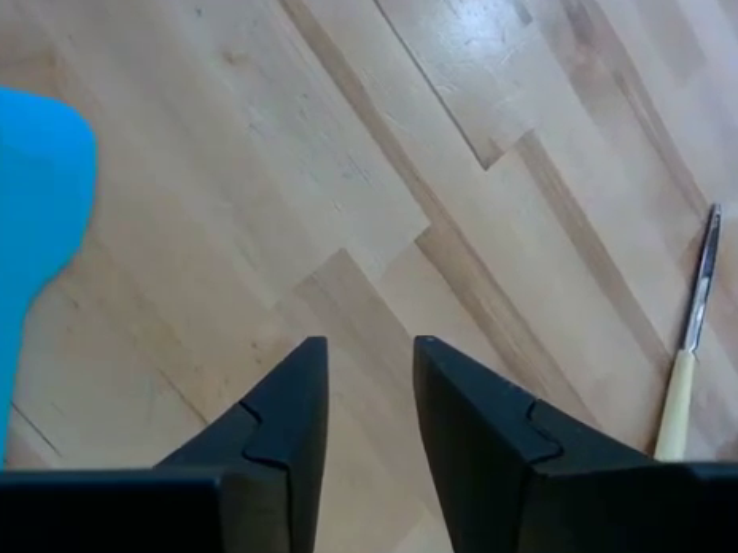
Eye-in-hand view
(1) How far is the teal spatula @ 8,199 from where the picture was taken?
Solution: ~6.1 inches
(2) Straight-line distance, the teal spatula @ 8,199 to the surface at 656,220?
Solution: ~13.2 inches
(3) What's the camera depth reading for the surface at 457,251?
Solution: ~9.8 inches
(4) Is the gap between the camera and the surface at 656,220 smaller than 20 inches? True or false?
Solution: true
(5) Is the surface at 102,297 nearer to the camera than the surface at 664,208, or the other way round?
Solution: the surface at 102,297
